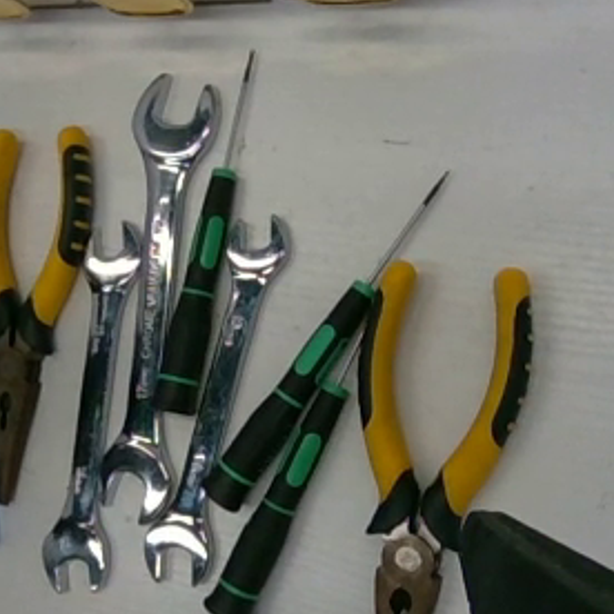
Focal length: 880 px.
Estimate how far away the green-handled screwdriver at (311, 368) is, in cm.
32.3
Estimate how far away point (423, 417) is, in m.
0.31
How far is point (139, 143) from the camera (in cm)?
36.7
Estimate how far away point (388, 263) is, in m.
0.32
